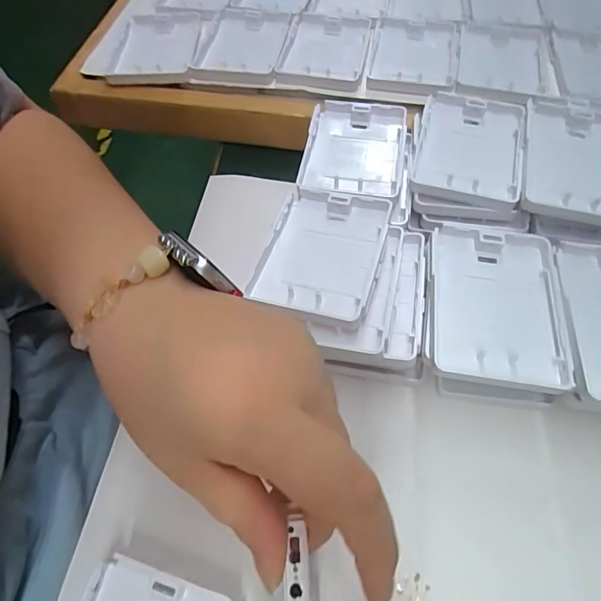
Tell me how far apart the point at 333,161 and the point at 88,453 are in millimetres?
253

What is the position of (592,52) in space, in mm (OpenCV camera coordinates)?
(246, -209, 355)

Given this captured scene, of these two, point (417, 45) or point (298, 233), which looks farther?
point (417, 45)

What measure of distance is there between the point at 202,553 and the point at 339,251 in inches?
6.70

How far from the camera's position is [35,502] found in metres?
0.29

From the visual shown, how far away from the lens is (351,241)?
0.27 meters

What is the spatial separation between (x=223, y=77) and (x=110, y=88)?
0.09m

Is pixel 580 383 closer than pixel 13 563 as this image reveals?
Yes

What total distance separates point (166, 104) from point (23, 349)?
20.5 centimetres

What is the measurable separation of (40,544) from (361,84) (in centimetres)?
36.6

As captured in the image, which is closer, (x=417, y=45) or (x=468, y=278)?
(x=468, y=278)

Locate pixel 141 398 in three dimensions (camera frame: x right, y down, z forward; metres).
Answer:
(-0.054, 0.033, 0.164)

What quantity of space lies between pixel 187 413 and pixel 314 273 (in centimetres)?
12.6

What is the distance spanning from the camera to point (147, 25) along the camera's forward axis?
404 mm

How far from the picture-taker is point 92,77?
1.218 feet

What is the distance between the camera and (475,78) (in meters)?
0.33

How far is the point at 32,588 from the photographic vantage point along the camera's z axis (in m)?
0.28

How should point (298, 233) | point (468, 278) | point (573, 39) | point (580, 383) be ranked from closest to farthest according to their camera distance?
point (580, 383) → point (468, 278) → point (298, 233) → point (573, 39)

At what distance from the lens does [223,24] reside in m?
0.40

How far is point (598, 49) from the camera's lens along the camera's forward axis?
355 mm

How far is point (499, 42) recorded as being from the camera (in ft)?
1.17

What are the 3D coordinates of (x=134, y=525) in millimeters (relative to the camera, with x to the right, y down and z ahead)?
(-84, 113, 252)

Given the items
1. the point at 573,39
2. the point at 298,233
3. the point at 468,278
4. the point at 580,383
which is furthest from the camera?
the point at 573,39
